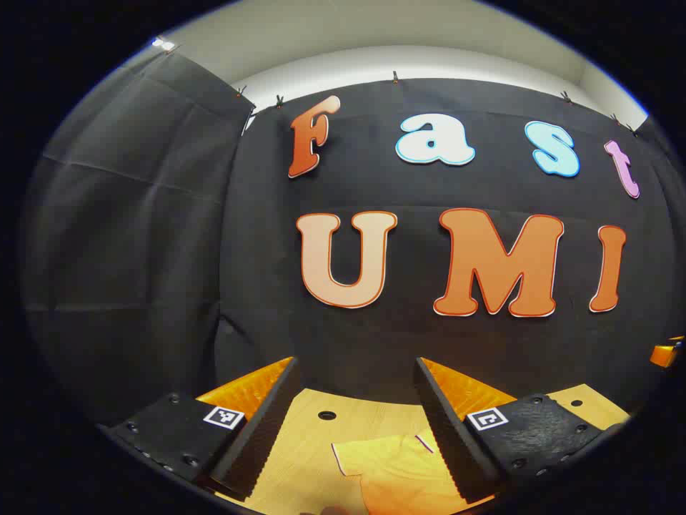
<question>Which one is closer to the lens, the wooden table @ <307, 429> or point <200, 367>, in this image?</question>
<answer>wooden table @ <307, 429></answer>
<question>Please report the distance between the lens and the black cloth wall @ <400, 336>. Report lengths in inches. Number only.</question>
<answer>24.5</answer>
<question>I need to know which of point <403, 291> and point <322, 307> is farther from the camera.</question>
<answer>point <322, 307></answer>
<question>Point <438, 241> is how far from the camera, in inches? Number only.</question>
<answer>23.0</answer>
<question>Estimate the camera's range to point <365, 280>. Report lengths in inches. Number only.</question>
<answer>26.1</answer>
<question>From this vantage point, how far off is point <241, 280>, in inches? Number only.</question>
<answer>29.6</answer>
